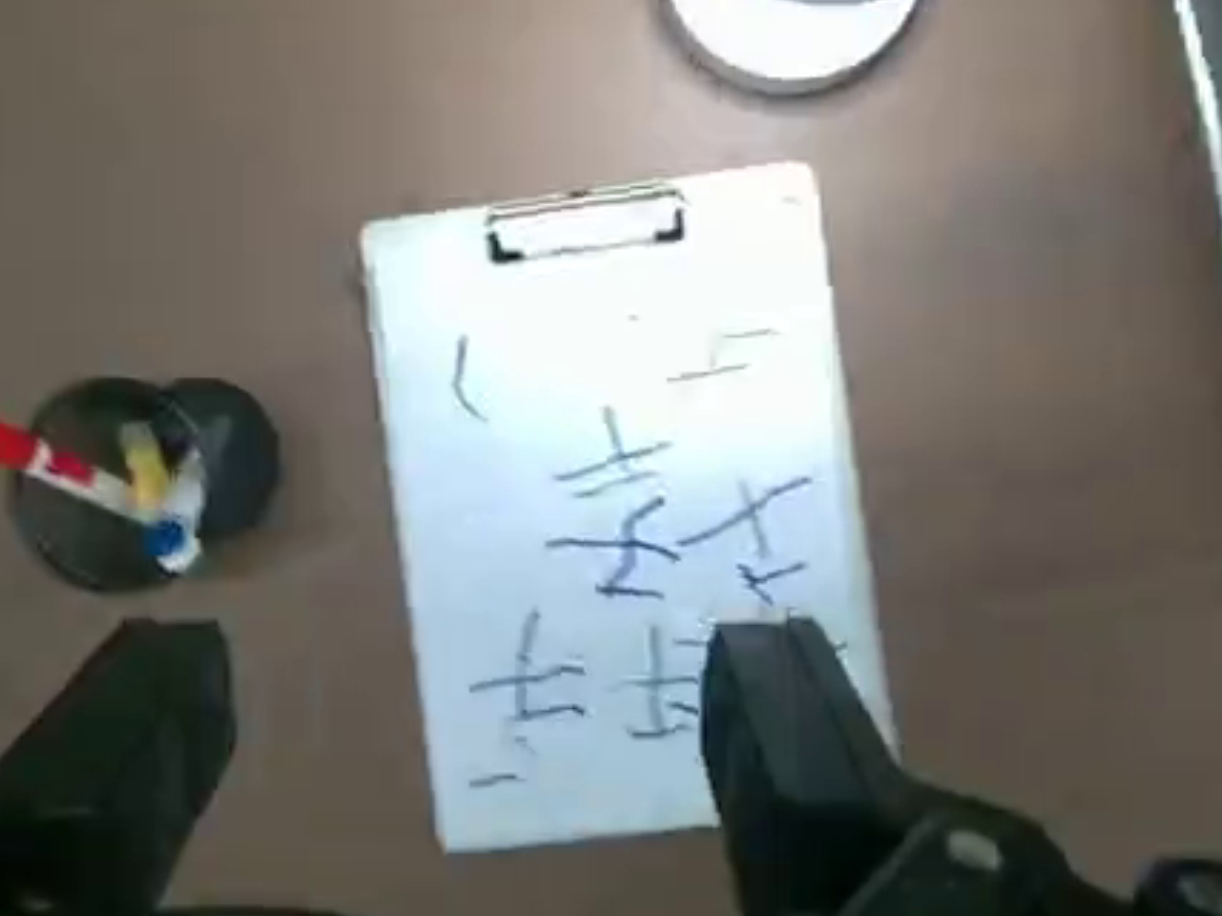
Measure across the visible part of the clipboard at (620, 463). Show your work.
Actual span ≈ 30.9 cm
Edge pixels: (584, 194), (671, 829)
Span in the image = √((671 − 584)² + (829 − 194)²) = 641 px
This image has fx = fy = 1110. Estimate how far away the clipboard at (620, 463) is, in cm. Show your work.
Distance = focal length × actual span / span in the image = 1110 × 30.9 / 641 = 53.5 cm
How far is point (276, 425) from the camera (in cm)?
55.0
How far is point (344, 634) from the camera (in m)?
0.54
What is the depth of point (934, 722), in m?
0.52
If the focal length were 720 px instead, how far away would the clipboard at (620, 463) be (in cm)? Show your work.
Distance = focal length × actual span / span in the image = 720 × 30.9 / 641 = 34.7 cm
